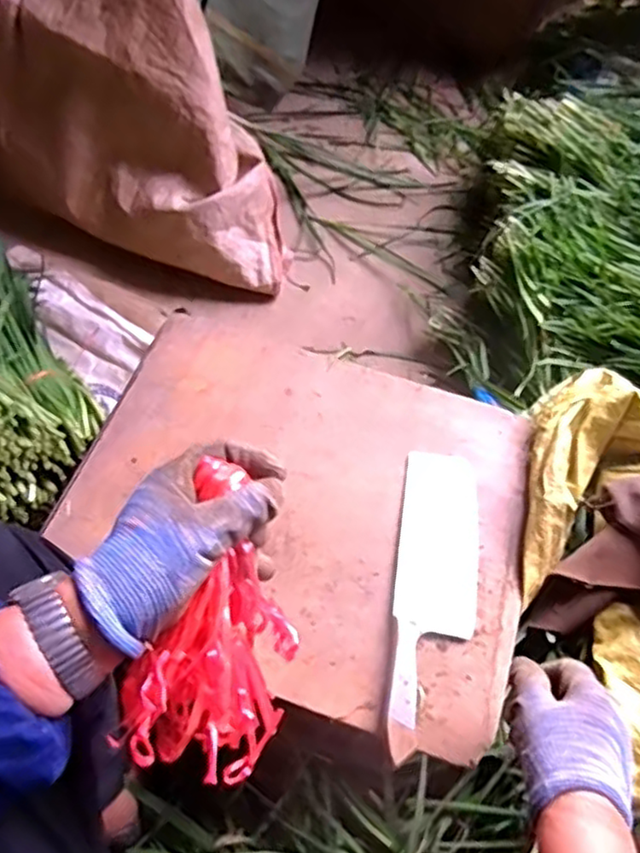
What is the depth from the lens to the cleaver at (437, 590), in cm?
61.0
